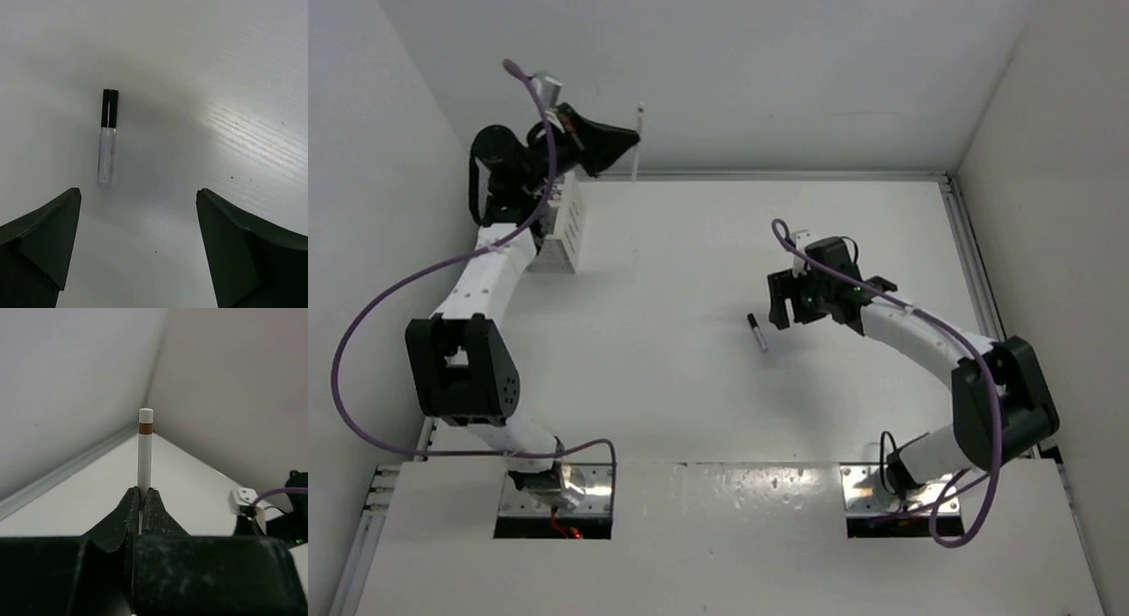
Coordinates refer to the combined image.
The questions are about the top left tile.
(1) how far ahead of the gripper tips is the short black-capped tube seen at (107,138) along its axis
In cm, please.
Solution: 8.3cm
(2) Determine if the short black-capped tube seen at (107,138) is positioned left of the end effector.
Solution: yes
